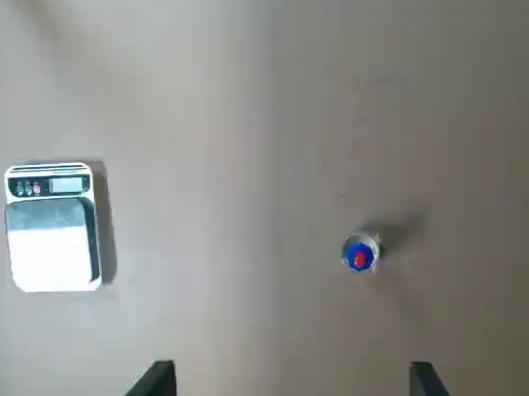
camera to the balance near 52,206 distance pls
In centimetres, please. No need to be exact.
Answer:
about 62 centimetres
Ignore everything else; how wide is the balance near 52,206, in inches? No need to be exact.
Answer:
about 6 inches
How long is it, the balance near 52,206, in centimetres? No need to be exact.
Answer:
about 20 centimetres
